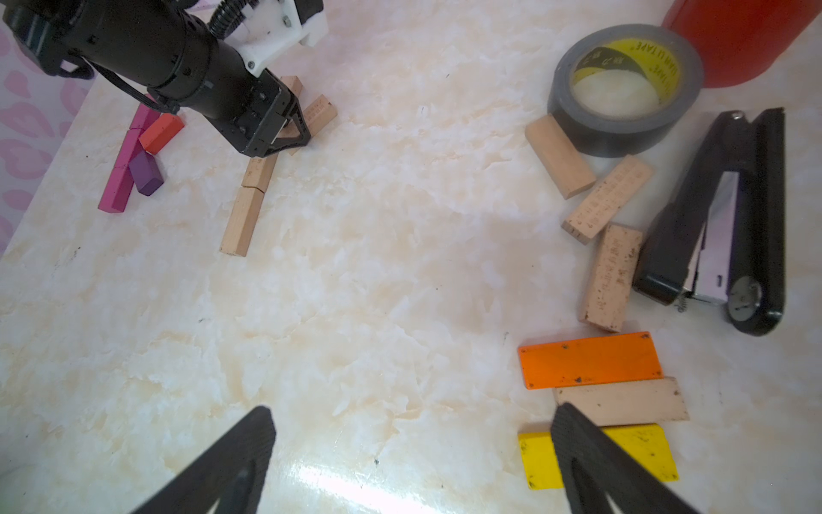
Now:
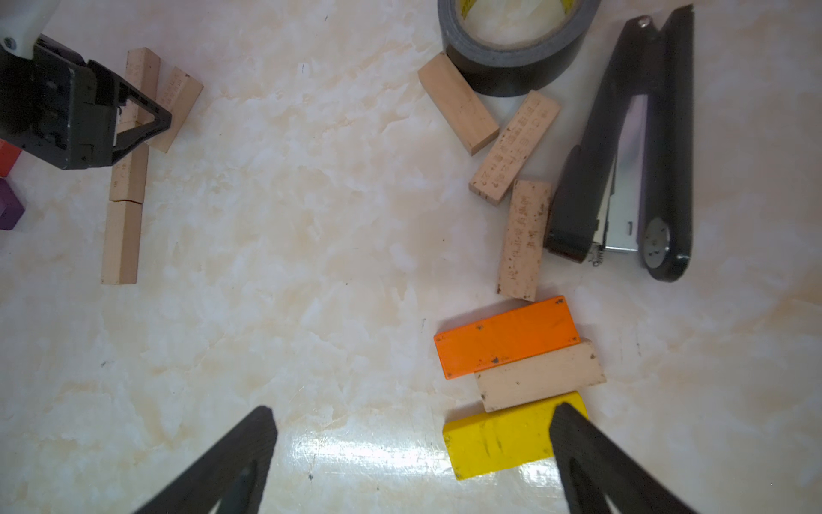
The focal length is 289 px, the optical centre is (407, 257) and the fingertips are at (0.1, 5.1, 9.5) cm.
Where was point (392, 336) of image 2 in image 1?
[474, 342]
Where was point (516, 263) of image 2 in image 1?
[605, 296]
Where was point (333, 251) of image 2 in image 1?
[428, 259]
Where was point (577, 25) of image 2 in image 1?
[676, 110]
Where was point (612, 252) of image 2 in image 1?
[698, 300]
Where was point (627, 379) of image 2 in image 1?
[709, 425]
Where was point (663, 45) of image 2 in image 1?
[754, 135]
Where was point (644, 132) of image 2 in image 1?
[734, 202]
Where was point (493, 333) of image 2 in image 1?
[578, 355]
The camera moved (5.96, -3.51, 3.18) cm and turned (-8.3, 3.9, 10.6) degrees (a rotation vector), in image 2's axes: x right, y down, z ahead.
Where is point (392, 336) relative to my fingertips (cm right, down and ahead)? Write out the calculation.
In image 1: (474, 342)
Lens distortion: small
Without the rotation = (474, 342) rotated by (8.3, -3.9, -10.6) degrees = (462, 286)
Shift in x = 462 − 392 = 70 px
Pixels from centre = 462 − 407 = 55 px
Depth = (focal length × move right − pixels from centre × move ahead) / shift = (289 × 5.96 − 55 × 3.18) / 70 = (1722.44 − 174.9) / 70 = 1547.54 / 70 = 22.1 cm
Right of the camera ≈ -1.1 cm
Down from the camera ≈ 5.6 cm
From the fingertips = (right, down, depth) − fingertips = (-1.1, 5.6, 22.1) − (0.1, 5.1, 9.5) = (-1.2, 0.5, 12.6) cm
Between the fingers? no
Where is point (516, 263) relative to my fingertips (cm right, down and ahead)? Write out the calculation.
In image 1: (605, 296)
Lens distortion: small
Without the rotation = (605, 296) rotated by (8.3, -3.9, -10.6) degrees = (577, 220)
Shift in x = 577 − 516 = 61 px
Pixels from centre = 577 − 407 = 170 px
Depth = (focal length × move right − pixels from centre × move ahead) / shift = (289 × 5.96 − 170 × 3.18) / 61 = (1722.44 − 540.6) / 61 = 1181.84 / 61 = 19.4 cm
Right of the camera = (x − centre x) × depth / focal length = (516 − 407) × 19.4 / 289 = 7.3 cm
Down from the camera = (y − centre y) × depth / focal length = (263 − 257) × 19.4 / 289 = 0.4 cm
From the fingertips = (right, down, depth) − fingertips = (7.3, 0.4, 19.4) − (0.1, 5.1, 9.5) = (7.2, -4.7, 9.9) cm
Between the fingers? no
